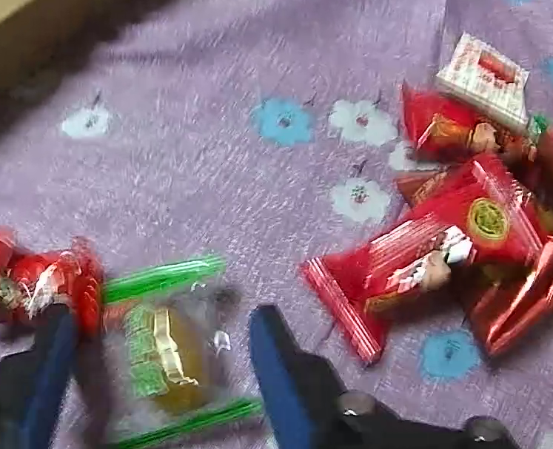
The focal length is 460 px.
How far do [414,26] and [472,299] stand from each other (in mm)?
134

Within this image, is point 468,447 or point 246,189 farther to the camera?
point 246,189

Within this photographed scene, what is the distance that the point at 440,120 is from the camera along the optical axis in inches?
6.15

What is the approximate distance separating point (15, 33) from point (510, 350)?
0.216m

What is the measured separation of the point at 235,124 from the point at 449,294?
97 millimetres

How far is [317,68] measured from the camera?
0.597ft

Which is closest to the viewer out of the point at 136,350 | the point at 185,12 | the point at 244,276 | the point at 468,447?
the point at 468,447

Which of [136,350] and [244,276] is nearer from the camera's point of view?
[136,350]

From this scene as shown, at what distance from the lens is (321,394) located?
8.7 cm

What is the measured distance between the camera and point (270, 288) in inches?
5.37

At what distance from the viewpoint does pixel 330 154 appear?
0.162 metres

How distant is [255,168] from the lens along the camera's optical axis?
0.157m

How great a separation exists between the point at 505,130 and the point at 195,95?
12.1 cm

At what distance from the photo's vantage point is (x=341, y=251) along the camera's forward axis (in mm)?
144

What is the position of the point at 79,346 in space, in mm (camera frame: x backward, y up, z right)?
(-121, -37, -56)

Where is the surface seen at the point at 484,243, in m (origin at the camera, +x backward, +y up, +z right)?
(-0.119, -0.006, 0.060)

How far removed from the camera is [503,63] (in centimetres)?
16.8

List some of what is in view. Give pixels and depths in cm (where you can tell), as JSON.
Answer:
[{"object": "small red packet", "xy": [33, 286], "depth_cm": 11.7}, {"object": "clear green-edged snack", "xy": [166, 345]}]
